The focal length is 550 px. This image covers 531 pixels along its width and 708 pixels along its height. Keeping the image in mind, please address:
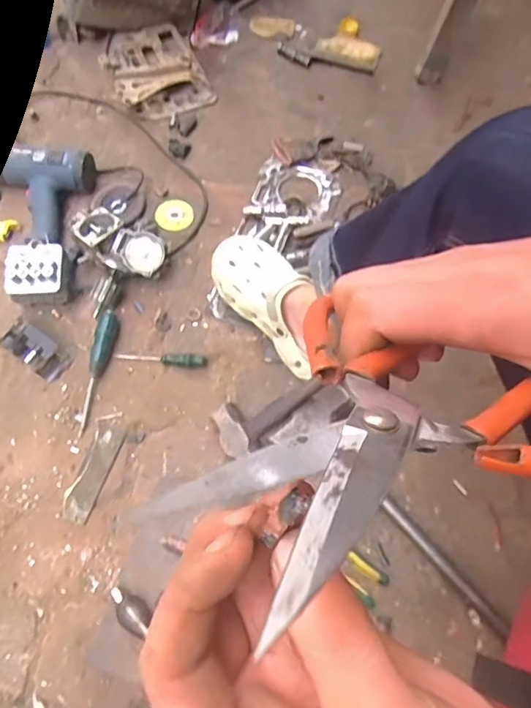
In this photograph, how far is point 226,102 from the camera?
0.992m

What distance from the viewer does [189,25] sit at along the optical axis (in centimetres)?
102.2

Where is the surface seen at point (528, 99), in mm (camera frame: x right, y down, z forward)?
(515, -497, 1084)

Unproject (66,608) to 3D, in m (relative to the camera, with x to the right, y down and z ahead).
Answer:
(-0.248, 0.316, 0.688)

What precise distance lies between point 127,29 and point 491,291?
1052mm

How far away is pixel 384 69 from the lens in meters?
1.015

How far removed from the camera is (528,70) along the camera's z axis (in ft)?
3.545

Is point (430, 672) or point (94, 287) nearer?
point (430, 672)

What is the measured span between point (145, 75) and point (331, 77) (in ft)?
1.097

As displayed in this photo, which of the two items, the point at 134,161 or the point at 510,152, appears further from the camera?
the point at 134,161

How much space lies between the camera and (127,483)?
0.747 meters

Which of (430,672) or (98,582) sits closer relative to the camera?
(430,672)

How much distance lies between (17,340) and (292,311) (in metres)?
0.396

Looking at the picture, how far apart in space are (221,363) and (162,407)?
10.7cm

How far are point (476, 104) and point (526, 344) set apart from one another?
97.6 centimetres

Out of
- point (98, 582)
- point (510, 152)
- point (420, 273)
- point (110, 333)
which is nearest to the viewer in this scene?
point (420, 273)

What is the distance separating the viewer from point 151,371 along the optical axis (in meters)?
0.809

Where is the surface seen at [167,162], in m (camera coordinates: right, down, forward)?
(-0.167, -0.325, 0.942)

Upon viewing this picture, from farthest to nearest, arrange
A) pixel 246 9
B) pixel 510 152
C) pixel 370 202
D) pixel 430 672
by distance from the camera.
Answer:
pixel 246 9 → pixel 370 202 → pixel 510 152 → pixel 430 672

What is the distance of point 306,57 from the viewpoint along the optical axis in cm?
102.7

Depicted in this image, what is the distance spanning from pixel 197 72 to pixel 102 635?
898 millimetres

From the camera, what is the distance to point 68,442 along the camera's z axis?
2.515 feet

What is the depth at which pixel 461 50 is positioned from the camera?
102.4 cm
